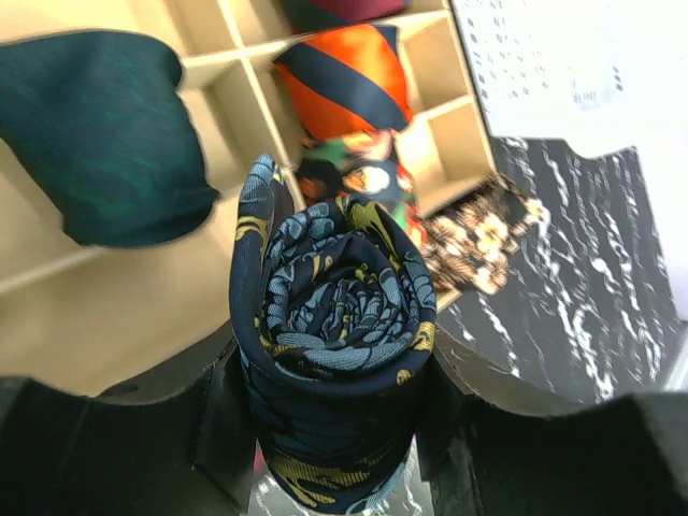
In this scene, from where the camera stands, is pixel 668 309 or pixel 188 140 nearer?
pixel 188 140

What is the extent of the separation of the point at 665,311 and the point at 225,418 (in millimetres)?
754

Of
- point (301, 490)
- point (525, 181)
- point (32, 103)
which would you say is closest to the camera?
point (301, 490)

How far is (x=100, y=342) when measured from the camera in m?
0.203

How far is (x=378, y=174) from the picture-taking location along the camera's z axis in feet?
0.655

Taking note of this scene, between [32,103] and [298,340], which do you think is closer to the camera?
[298,340]

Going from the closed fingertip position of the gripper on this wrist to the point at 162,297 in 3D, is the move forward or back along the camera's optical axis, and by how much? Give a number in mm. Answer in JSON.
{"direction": "forward", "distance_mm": 70}

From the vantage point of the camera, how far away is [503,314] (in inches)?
15.56

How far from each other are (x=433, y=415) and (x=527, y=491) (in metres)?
0.039

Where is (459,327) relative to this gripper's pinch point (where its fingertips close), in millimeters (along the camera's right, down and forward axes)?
(99, 37, 209)

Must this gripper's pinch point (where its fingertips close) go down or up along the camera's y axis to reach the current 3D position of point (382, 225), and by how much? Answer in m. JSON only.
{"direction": "up", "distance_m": 0.029}

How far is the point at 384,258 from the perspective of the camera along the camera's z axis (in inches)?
4.30

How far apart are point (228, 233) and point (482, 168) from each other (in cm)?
19.1

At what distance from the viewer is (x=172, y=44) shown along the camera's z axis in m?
0.221

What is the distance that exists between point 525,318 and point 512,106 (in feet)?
0.695

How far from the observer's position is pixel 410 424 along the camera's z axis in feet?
0.341

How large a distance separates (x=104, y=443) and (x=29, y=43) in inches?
5.80

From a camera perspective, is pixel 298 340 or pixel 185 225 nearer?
pixel 298 340

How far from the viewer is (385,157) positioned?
0.653ft

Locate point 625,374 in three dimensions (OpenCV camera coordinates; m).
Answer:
(0.371, 0.150, 0.550)

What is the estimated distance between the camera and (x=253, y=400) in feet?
0.318

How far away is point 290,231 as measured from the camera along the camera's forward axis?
0.110m

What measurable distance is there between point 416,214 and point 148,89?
0.137 meters

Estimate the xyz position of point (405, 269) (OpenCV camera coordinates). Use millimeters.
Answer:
(15, 2, 106)

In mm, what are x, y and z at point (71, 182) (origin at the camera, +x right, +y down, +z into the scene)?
(-96, -28, 145)

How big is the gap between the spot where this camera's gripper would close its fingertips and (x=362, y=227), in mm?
45

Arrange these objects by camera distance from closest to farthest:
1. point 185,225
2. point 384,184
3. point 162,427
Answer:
point 162,427 < point 185,225 < point 384,184
